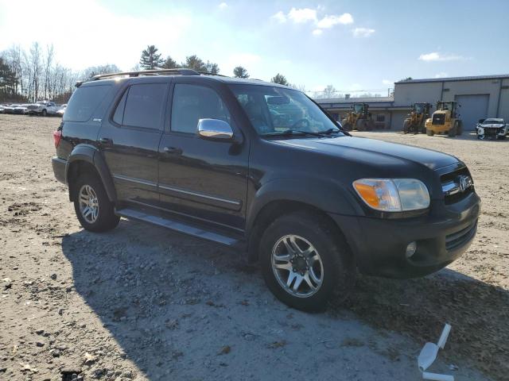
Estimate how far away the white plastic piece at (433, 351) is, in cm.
281.4
